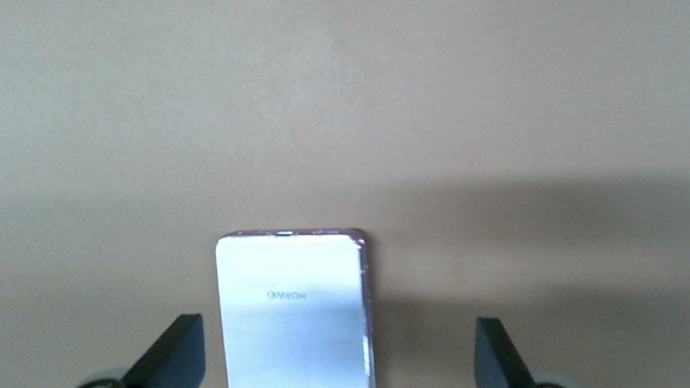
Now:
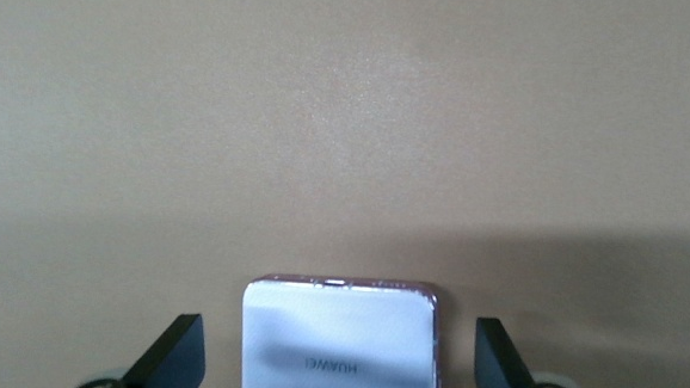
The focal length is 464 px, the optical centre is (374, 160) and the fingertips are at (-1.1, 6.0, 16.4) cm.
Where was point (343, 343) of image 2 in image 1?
[293, 279]
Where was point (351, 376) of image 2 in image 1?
[302, 302]
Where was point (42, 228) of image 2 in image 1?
[43, 209]
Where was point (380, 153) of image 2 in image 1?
[314, 130]
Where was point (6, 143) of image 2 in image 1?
[4, 140]
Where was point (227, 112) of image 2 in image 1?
[189, 104]
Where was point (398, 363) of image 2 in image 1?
[335, 289]
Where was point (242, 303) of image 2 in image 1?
[215, 255]
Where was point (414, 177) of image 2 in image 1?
[343, 147]
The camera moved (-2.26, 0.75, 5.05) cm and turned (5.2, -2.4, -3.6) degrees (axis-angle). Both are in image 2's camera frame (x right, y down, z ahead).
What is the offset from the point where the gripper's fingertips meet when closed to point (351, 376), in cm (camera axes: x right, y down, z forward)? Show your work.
In image 1: (302, 302)
Lens distortion: small
With the camera's turn undone = (302, 302) rotated by (-5.2, 2.4, 3.6) degrees = (309, 344)
Shift in x = 309 - 351 = -42 px
Pixels from centre = 309 - 374 = -65 px
Depth = (focal length * move right - pixels from centre * move ahead) / shift = (464 * (-2.26) - (-65) * 5.05) / (-42) = (-1048.64 - (-328.25)) / (-42) = -720.39 / (-42) = 17.2 cm
Right of the camera = (x - centre x) * depth / focal length = (351 - 374) * 17.2 / 464 = -0.9 cm
Down from the camera = (y - centre y) * depth / focal length = (376 - 160) * 17.2 / 464 = 8.0 cm
Offset = (right, down, depth) - fingertips = (-0.9, 8.0, 17.2) - (-1.1, 6.0, 16.4) = (0.2, 2.0, 0.8) cm
Would closing now pinch that exact spot? no
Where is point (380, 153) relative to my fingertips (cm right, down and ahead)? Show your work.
In image 1: (314, 130)
Lens distortion: small
With the camera's turn undone = (314, 130) rotated by (-5.2, 2.4, 3.6) degrees = (334, 169)
Shift in x = 334 - 380 = -46 px
Pixels from centre = 334 - 374 = -40 px
Depth = (focal length * move right - pixels from centre * move ahead) / shift = (464 * (-2.26) - (-40) * 5.05) / (-46) = (-1048.64 - (-202)) / (-46) = -846.64 / (-46) = 18.4 cm
Right of the camera = (x - centre x) * depth / focal length = (380 - 374) * 18.4 / 464 = 0.2 cm
Down from the camera = (y - centre y) * depth / focal length = (153 - 160) * 18.4 / 464 = -0.3 cm
Offset = (right, down, depth) - fingertips = (0.2, -0.3, 18.4) - (-1.1, 6.0, 16.4) = (1.3, -6.3, 2.0) cm
Would closing now pinch that exact spot? no
